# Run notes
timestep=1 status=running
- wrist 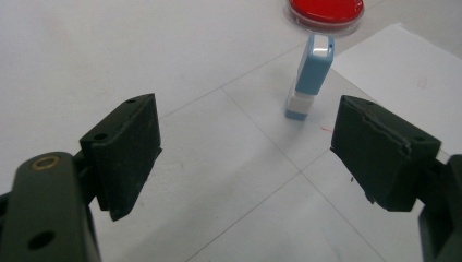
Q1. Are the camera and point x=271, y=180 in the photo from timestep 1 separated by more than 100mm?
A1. yes

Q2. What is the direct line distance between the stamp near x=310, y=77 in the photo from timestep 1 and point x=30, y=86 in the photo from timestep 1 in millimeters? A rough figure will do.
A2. 216

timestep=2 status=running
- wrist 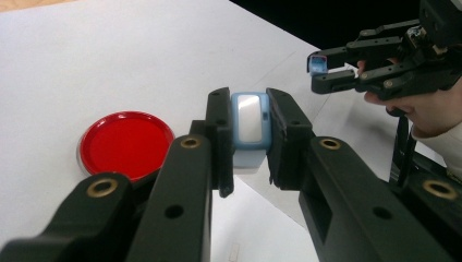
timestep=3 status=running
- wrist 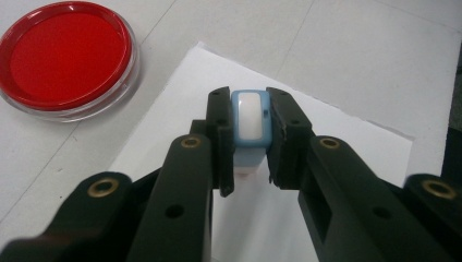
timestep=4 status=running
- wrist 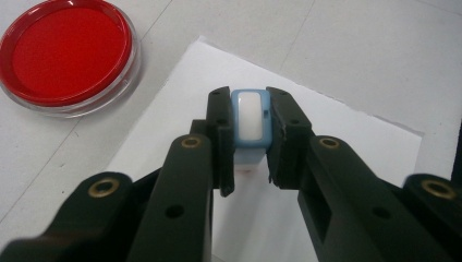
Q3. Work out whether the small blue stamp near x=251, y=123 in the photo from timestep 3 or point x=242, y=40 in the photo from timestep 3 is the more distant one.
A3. point x=242, y=40 in the photo from timestep 3

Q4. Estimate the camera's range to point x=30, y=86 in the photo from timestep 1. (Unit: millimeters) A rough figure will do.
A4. 190

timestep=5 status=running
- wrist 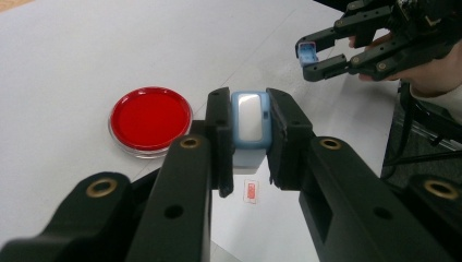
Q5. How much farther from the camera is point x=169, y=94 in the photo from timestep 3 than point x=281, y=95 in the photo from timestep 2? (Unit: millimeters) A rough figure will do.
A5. 41

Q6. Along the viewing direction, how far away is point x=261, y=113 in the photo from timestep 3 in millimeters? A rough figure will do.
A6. 100

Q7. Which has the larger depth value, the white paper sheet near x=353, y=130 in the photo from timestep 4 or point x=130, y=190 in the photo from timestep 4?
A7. white paper sheet near x=353, y=130 in the photo from timestep 4

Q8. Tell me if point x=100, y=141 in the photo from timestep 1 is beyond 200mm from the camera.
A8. no

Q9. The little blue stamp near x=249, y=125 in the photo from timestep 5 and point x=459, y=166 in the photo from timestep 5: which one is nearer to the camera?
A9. little blue stamp near x=249, y=125 in the photo from timestep 5

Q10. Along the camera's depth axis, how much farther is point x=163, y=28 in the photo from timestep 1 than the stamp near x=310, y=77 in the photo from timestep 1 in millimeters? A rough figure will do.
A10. 94

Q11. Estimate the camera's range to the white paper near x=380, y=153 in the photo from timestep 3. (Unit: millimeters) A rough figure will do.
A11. 139

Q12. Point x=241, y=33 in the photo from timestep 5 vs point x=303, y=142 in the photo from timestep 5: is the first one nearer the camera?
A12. no

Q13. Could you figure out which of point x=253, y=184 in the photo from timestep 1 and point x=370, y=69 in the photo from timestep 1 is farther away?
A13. point x=370, y=69 in the photo from timestep 1

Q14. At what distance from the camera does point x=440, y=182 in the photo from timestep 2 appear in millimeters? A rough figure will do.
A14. 63

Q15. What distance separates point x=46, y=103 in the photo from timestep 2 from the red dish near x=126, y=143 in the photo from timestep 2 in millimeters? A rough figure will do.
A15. 96

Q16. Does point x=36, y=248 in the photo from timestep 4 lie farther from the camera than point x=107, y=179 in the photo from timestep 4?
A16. no

